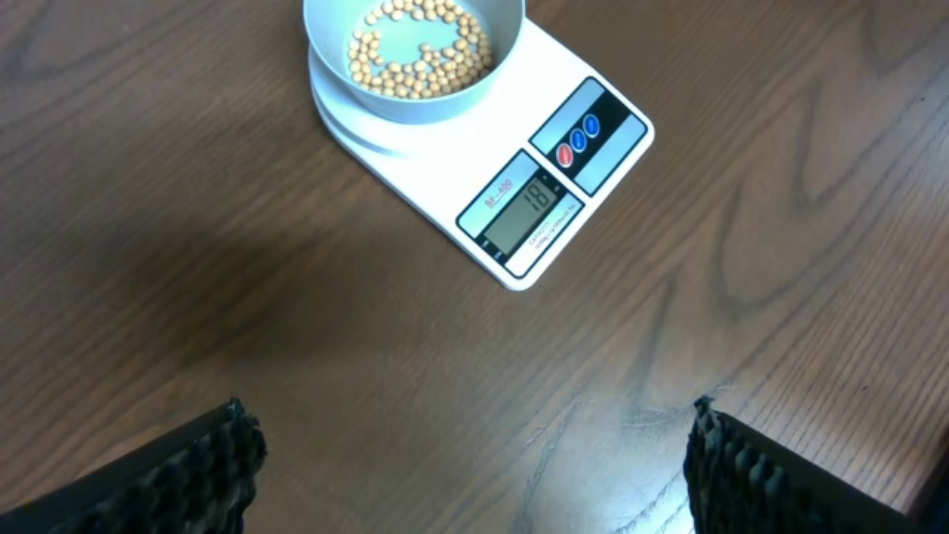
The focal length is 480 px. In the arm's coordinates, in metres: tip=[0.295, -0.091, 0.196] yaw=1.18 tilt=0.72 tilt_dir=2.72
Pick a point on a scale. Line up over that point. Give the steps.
Scale: at (506, 171)
Spot straight below the gripper: (464, 411)
Error right in the picture ~ 0.023 m
Error up in the picture ~ 0.148 m
Picture right, in the arm's axes = (cos(yaw), sin(yaw)) = (cos(1.18), sin(1.18)) = (0.381, 0.925)
Picture up, in the arm's axes = (-sin(yaw), cos(yaw)) = (-0.925, 0.381)
Move = error right * picture right + error up * picture up = 0.023 * (0.381, 0.925) + 0.148 * (-0.925, 0.381) = (-0.128, 0.078) m
Goal = tip + move = (0.295, -0.091) + (-0.128, 0.078) = (0.167, -0.013) m
Length of the move = sqrt((-0.128)**2 + 0.078**2) = 0.150 m
Lined up to begin with (within 0.02 m)? 0.150 >= 0.02, so no
